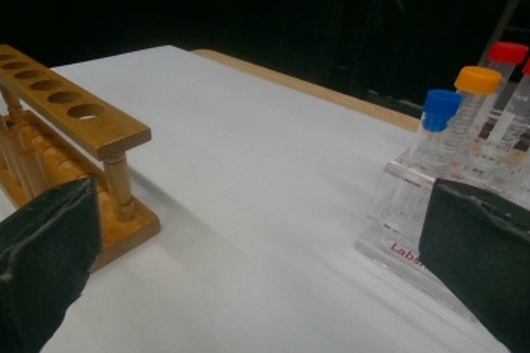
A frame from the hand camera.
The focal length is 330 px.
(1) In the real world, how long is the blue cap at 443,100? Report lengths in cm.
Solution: 2.1 centimetres
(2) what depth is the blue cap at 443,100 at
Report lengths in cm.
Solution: 16.9 centimetres
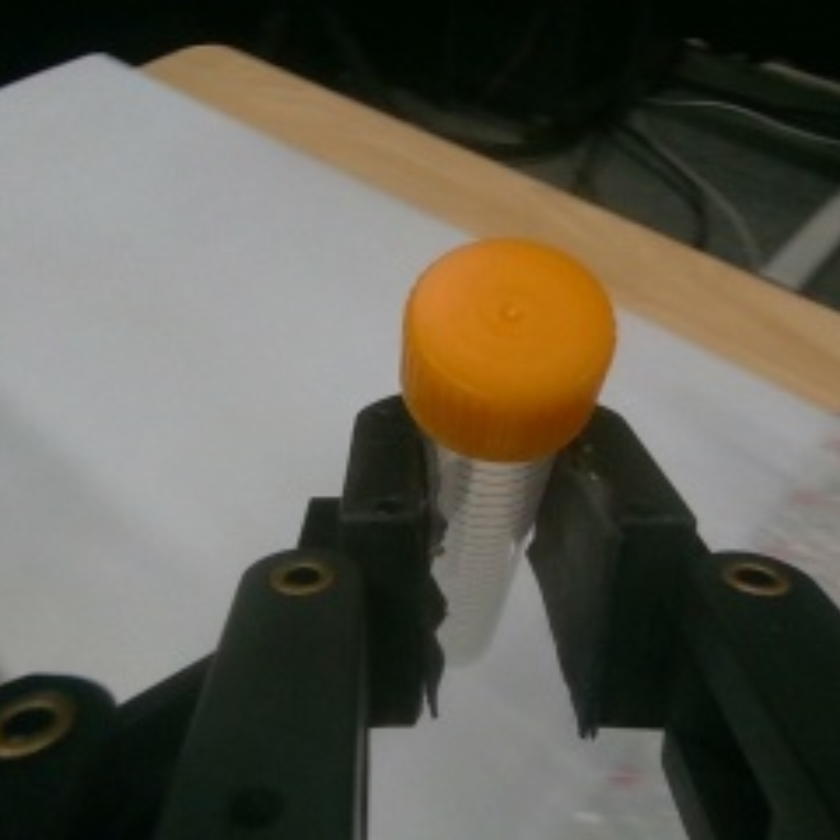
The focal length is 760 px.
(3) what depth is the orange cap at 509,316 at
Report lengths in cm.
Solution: 6.0 centimetres
